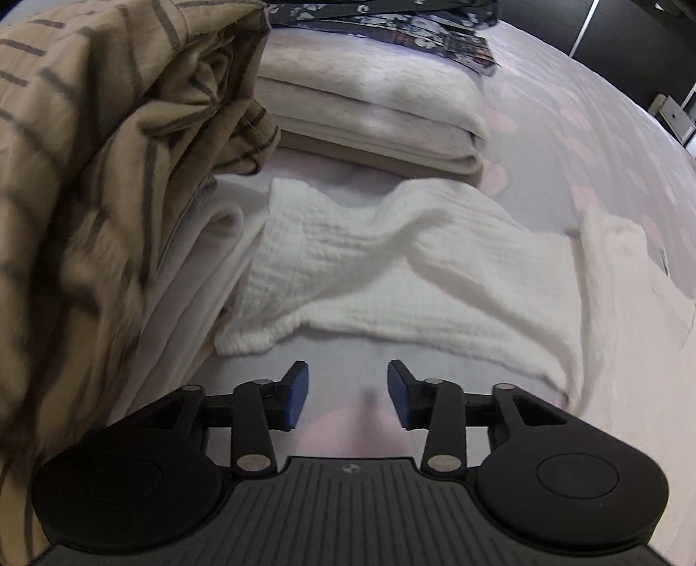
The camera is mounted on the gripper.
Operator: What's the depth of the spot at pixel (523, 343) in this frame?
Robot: About 23.7 centimeters.
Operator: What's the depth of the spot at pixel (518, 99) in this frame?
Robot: About 44.4 centimeters.
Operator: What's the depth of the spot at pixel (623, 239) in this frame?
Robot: About 32.5 centimeters.
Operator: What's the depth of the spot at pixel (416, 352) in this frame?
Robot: About 22.4 centimeters.
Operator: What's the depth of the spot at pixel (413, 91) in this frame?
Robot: About 18.5 centimeters.
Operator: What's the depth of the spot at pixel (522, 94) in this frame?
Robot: About 46.1 centimeters.
